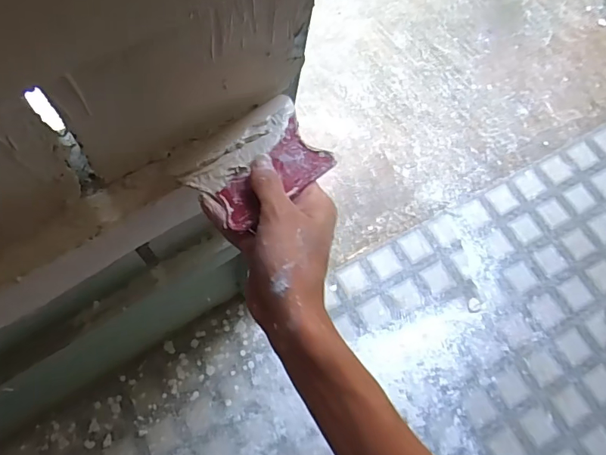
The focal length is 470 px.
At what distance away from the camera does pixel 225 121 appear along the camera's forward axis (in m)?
0.43

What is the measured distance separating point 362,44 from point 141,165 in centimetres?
129.3

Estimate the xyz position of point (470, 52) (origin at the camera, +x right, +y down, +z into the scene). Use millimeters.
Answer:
(528, -566, 1543)

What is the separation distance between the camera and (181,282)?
116.8cm

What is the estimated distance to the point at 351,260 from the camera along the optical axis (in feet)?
4.28

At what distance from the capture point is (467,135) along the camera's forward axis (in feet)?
4.78

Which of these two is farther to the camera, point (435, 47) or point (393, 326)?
point (435, 47)

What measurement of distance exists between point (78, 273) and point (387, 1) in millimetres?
1484

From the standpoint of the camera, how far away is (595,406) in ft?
4.21

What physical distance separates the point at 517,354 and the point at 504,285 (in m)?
0.17

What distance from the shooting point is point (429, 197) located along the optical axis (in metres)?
1.40

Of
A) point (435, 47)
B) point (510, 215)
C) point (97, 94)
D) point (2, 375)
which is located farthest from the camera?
point (435, 47)

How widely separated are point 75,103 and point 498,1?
5.494 feet

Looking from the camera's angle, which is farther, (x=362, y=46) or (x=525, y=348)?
(x=362, y=46)

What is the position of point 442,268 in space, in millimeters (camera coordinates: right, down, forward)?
(364, 106, 1325)

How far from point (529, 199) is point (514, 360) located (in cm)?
45.2

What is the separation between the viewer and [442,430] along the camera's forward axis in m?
1.21

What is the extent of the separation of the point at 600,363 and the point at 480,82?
847 millimetres

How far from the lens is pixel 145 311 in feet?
3.78

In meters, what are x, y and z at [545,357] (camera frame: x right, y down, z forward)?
(0.606, 0.325, 1.306)

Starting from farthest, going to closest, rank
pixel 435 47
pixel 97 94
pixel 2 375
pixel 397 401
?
pixel 435 47 > pixel 397 401 > pixel 2 375 > pixel 97 94

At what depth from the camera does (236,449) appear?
3.665 ft

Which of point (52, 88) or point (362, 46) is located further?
point (362, 46)
